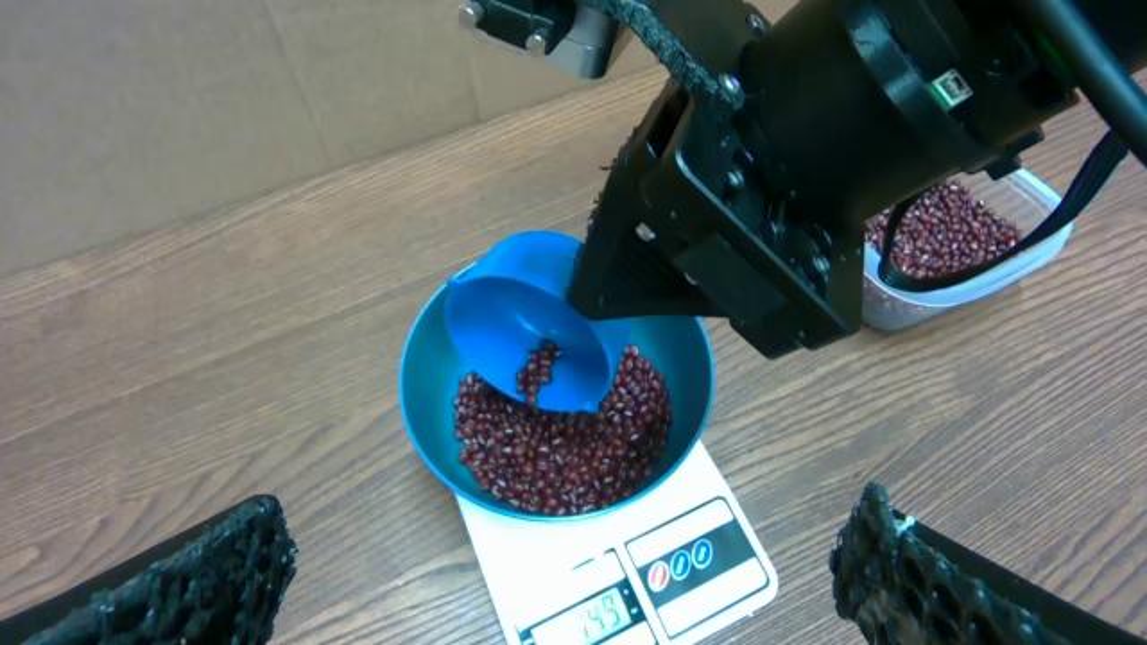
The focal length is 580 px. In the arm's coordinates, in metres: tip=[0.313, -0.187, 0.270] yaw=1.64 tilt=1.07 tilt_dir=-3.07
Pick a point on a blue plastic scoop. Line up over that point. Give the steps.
Blue plastic scoop: at (511, 332)
Going straight down, the gripper lands: below the image
Error right in the image ≈ -0.032 m
Error up in the image ≈ 0.140 m
Image right, in the arm's axes = (cos(yaw), sin(yaw)) = (cos(1.64), sin(1.64)) = (-0.069, 0.998)
Image up, in the arm's axes = (-sin(yaw), cos(yaw)) = (-0.998, -0.069)
Move = error right × image right + error up × image up = -0.032 × (-0.069, 0.998) + 0.140 × (-0.998, -0.069) = (-0.138, -0.042) m
Goal = tip + move = (0.313, -0.187) + (-0.138, -0.042) = (0.175, -0.229) m
Length of the move = √((-0.138)² + (-0.042)²) = 0.144 m
Lined up to begin with (within 0.02 m)? 0.144 ≥ 0.02, so no
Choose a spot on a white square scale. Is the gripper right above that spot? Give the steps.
White square scale: at (698, 556)
Going straight down, the gripper lands: below the image
Error right in the image ≈ 0.071 m
Error up in the image ≈ 0.056 m
Image right, in the arm's axes = (cos(yaw), sin(yaw)) = (cos(1.64), sin(1.64)) = (-0.069, 0.998)
Image up, in the arm's axes = (-sin(yaw), cos(yaw)) = (-0.998, -0.069)
Move = error right × image right + error up × image up = 0.071 × (-0.069, 0.998) + 0.056 × (-0.998, -0.069) = (-0.061, 0.067) m
Goal = tip + move = (0.313, -0.187) + (-0.061, 0.067) = (0.252, -0.120) m
Length of the move = √((-0.061)² + 0.067²) = 0.091 m
Lined up (within 0.02 m)? 0.091 ≥ 0.02, so no
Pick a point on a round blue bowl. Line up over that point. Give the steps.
Round blue bowl: at (418, 366)
Going straight down, the gripper lands: below the image
Error right in the image ≈ -0.088 m
Error up in the image ≈ 0.140 m
Image right, in the arm's axes = (cos(yaw), sin(yaw)) = (cos(1.64), sin(1.64)) = (-0.069, 0.998)
Image up, in the arm's axes = (-sin(yaw), cos(yaw)) = (-0.998, -0.069)
Move = error right × image right + error up × image up = -0.088 × (-0.069, 0.998) + 0.140 × (-0.998, -0.069) = (-0.134, -0.097) m
Goal = tip + move = (0.313, -0.187) + (-0.134, -0.097) = (0.179, -0.284) m
Length of the move = √((-0.134)² + (-0.097)²) = 0.165 m
Lined up to begin with (within 0.02 m)? 0.165 ≥ 0.02, so no
